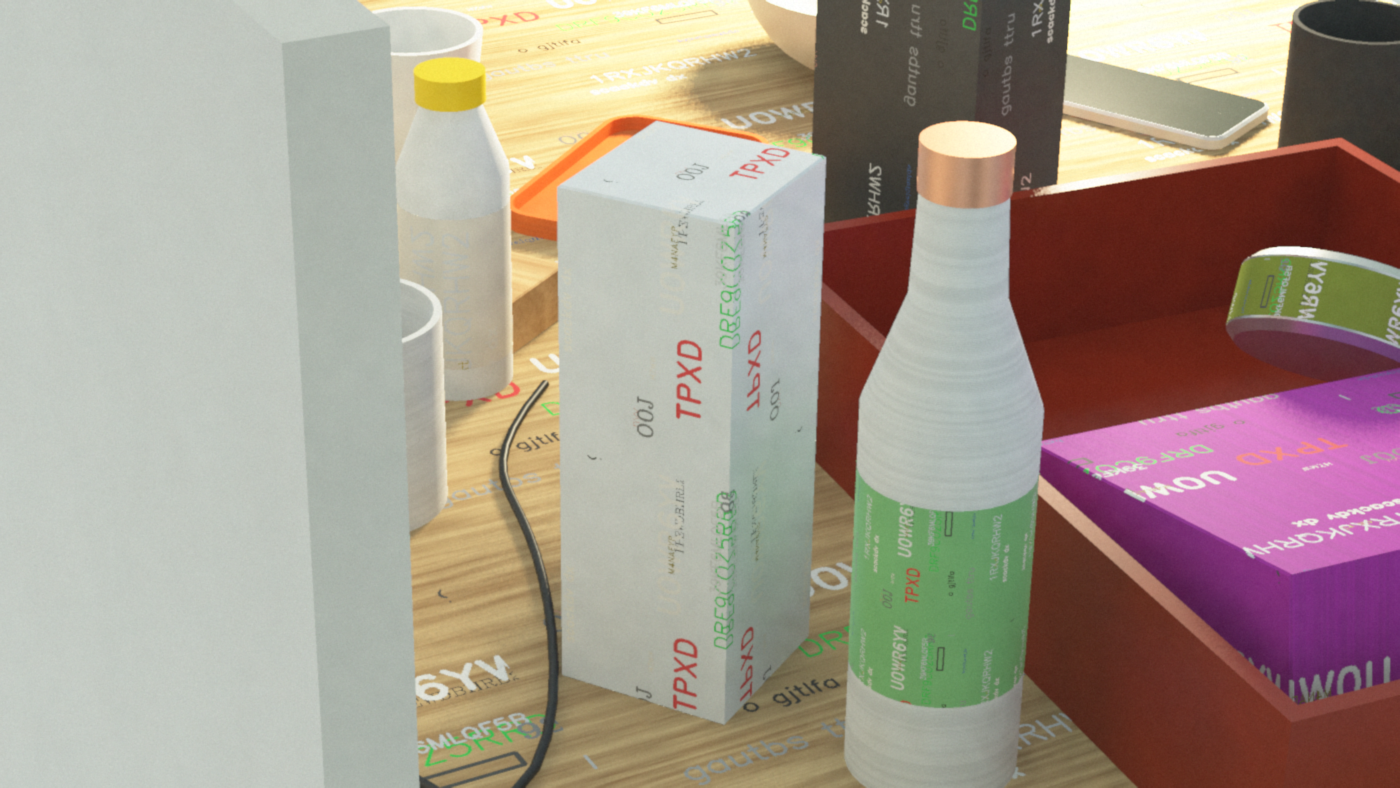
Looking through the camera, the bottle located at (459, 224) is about 1181 mm away.
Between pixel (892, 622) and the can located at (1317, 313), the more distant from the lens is the can located at (1317, 313).
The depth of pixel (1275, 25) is 1664 mm.
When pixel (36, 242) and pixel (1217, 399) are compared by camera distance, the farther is pixel (1217, 399).
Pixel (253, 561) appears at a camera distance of 563 mm.
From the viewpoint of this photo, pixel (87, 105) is 603 mm away.
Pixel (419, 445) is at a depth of 1105 mm.
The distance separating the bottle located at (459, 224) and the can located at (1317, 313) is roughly 354 mm.
